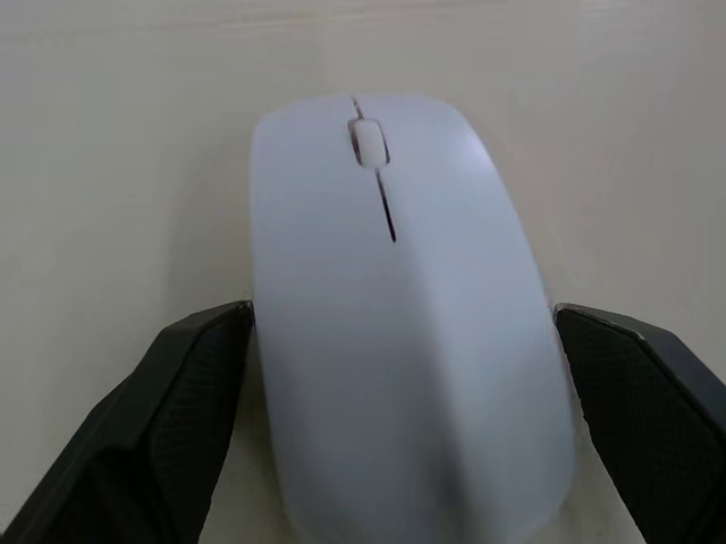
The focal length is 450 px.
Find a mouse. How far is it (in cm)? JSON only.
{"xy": [416, 384], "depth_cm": 7.1}
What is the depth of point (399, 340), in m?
0.074
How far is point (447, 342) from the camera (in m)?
0.073
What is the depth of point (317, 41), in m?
0.146
